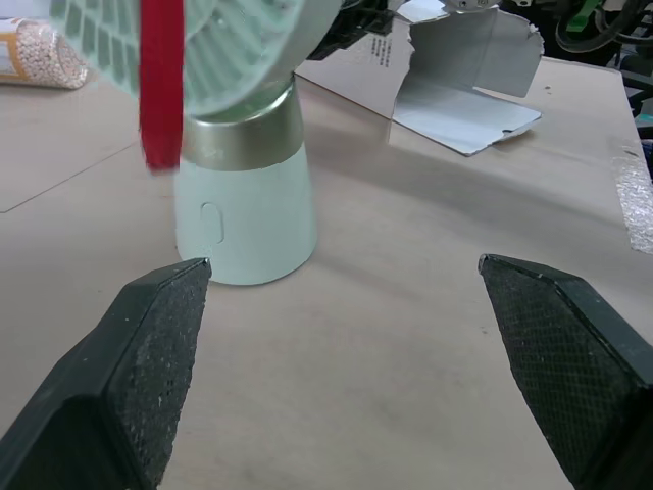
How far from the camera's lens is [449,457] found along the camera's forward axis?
0.488 feet

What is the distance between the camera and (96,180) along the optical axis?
0.275 metres

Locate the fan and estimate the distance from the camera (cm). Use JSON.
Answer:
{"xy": [244, 219], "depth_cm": 19.4}

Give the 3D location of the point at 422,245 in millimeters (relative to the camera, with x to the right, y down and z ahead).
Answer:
(59, 2, 247)

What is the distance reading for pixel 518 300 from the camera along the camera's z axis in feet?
0.278

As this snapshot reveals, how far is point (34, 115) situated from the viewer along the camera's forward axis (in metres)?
0.336

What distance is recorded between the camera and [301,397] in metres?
0.167

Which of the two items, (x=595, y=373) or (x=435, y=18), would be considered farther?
(x=435, y=18)

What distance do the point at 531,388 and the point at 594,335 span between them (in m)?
0.023

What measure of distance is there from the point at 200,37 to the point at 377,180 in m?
0.191

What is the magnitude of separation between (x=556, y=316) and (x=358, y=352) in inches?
4.83

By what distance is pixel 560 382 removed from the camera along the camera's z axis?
0.233 feet

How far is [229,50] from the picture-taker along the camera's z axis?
128 mm

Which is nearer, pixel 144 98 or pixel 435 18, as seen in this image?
pixel 144 98

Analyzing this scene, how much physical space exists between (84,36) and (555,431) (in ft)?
0.553

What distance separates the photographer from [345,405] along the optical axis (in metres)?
0.166

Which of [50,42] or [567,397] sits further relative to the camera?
[50,42]

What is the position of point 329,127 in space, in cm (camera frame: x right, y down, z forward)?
(0.1, -10.3, 36.2)
